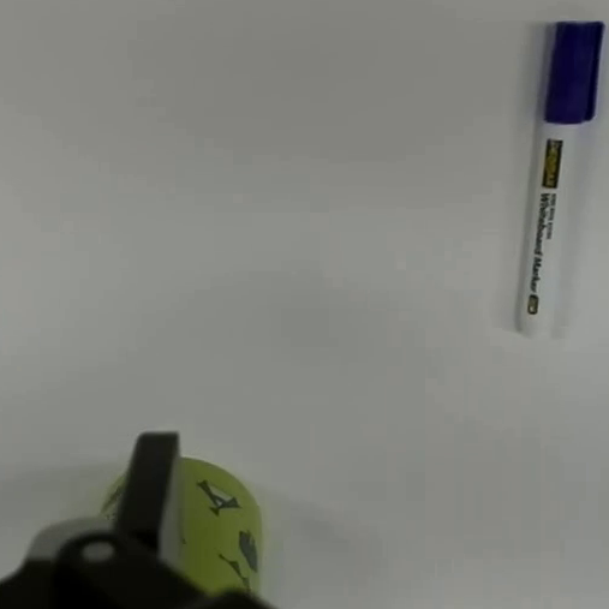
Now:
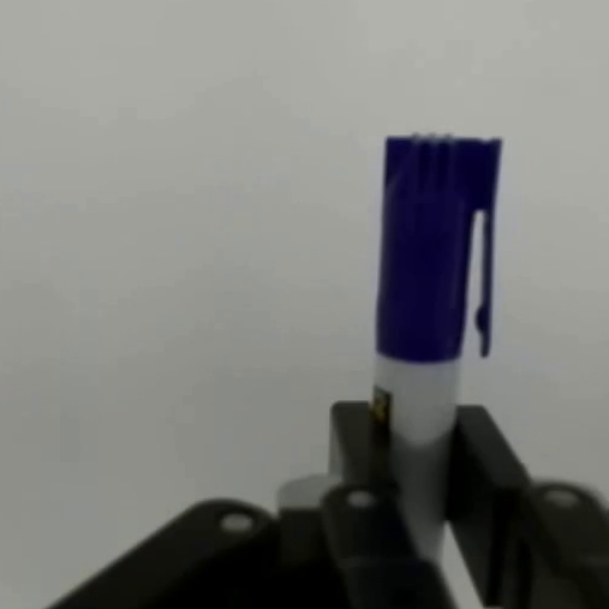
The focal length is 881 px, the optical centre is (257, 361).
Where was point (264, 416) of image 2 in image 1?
[279, 318]
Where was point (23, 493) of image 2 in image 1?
[90, 353]
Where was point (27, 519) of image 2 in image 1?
[91, 372]
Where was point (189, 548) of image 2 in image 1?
on the gripper
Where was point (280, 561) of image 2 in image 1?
on the gripper
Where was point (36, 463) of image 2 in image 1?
[102, 332]
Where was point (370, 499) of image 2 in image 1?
on the gripper
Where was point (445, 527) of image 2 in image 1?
on the gripper
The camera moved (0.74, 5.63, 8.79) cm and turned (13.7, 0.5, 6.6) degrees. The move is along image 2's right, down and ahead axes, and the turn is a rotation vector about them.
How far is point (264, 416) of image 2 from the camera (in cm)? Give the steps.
Same point in image 1: (279, 318)
Lens distortion: small
With the camera's turn undone = (279, 318) rotated by (-13.7, -0.5, -6.6) degrees = (279, 528)
Parallax in y = 528 - 416 = 112 px
Pixels from centre = 528 - 361 = 167 px
Depth = (focal length × move down - pixels from centre × move ahead) / parallax = (881 × 5.63 - 167 × 8.79) / 112 = (4960.03 - 1467.93) / 112 = 3492.1 / 112 = 31.2 cm
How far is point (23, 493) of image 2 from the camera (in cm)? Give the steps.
Same point in image 1: (90, 353)
Lens distortion: small
With the camera's turn undone = (90, 353) rotated by (-13.7, -0.5, -6.6) degrees = (90, 588)
Parallax in y = 588 - 493 = 95 px
Pixels from centre = 588 - 361 = 227 px
Depth = (focal length × move down - pixels from centre × move ahead) / parallax = (881 × 5.63 - 227 × 8.79) / 95 = (4960.03 - 1995.33) / 95 = 2964.7 / 95 = 31.2 cm
